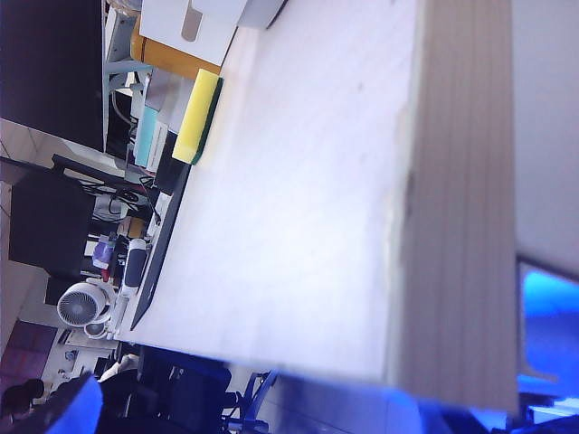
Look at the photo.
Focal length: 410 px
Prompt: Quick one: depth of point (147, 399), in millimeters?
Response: Roughly 1858 mm from the viewpoint.

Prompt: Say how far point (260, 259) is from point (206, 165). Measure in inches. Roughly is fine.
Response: I'd say 12 in.

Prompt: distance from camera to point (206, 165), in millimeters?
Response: About 413 mm from the camera.

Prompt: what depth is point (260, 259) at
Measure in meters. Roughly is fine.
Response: 0.14 m or so.

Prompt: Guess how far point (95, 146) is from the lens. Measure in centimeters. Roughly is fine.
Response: 97 cm, roughly.

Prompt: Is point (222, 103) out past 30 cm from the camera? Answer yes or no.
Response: Yes

